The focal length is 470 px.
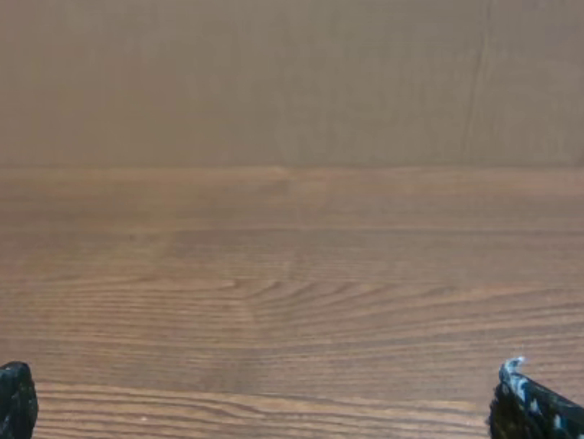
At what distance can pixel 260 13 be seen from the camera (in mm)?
548

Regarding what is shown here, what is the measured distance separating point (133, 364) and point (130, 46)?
0.41 metres

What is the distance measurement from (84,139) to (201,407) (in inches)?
18.61

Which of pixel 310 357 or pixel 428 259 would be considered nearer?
pixel 310 357

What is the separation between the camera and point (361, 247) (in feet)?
1.48

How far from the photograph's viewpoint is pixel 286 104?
595 millimetres

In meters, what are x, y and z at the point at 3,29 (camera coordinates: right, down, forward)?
(-0.367, -0.241, 0.577)

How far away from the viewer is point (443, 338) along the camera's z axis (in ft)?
1.12

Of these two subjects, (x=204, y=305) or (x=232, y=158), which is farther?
(x=232, y=158)

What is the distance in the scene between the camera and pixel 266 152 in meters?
0.63

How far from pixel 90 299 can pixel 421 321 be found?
0.27m

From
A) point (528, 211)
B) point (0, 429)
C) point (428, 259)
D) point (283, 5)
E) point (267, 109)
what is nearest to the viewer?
point (0, 429)

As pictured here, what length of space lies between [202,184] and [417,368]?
36.4 centimetres

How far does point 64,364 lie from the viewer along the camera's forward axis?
325 millimetres

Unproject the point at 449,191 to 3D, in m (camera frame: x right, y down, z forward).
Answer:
(0.179, -0.032, 0.546)

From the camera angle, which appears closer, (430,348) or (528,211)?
(430,348)

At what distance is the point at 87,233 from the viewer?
19.15 inches

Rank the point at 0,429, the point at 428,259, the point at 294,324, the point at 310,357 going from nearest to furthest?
1. the point at 0,429
2. the point at 310,357
3. the point at 294,324
4. the point at 428,259

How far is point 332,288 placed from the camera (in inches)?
15.65

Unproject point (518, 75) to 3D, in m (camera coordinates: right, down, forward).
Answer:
(0.264, -0.168, 0.561)

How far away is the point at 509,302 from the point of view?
37.6cm

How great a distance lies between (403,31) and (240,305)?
372mm

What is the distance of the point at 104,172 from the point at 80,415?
411 mm
